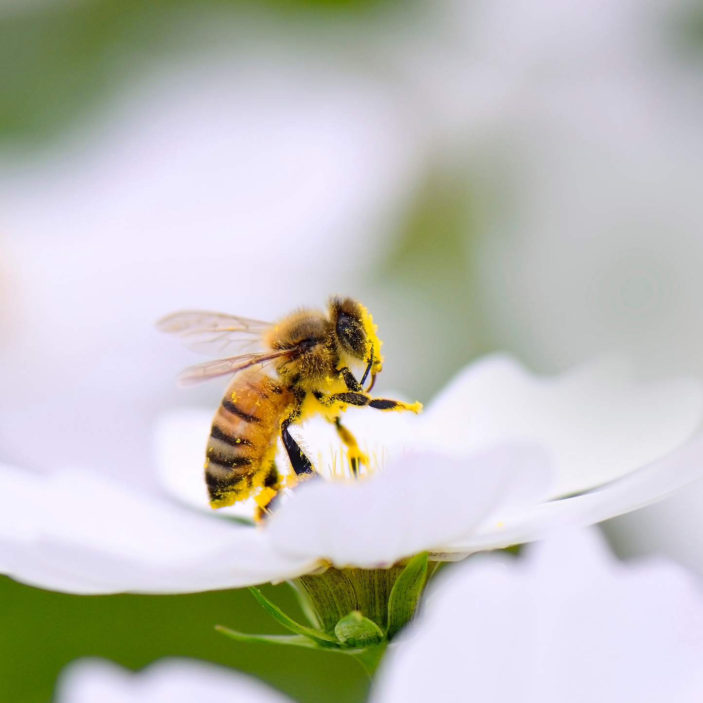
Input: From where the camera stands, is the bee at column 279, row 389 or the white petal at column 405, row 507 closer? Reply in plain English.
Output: Depth-wise, of the bee at column 279, row 389 and the white petal at column 405, row 507, the nearer is the white petal.
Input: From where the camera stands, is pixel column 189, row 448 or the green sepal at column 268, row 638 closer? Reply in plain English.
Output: Depth-wise, of pixel column 189, row 448 and the green sepal at column 268, row 638, the nearer is the green sepal at column 268, row 638.
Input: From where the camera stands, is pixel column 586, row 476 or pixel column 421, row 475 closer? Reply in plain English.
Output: Depth-wise, of pixel column 586, row 476 and pixel column 421, row 475, the nearer is pixel column 421, row 475.
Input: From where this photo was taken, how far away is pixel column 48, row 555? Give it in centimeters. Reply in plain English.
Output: The range from the camera to pixel column 48, row 555 is 7 centimeters.
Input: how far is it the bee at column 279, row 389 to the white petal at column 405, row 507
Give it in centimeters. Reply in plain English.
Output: A string stretched from the bee at column 279, row 389 to the white petal at column 405, row 507 would measure 3 centimeters.
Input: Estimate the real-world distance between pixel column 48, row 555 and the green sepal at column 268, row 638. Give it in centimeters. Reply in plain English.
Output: Between pixel column 48, row 555 and the green sepal at column 268, row 638, the distance is 1 centimeter.
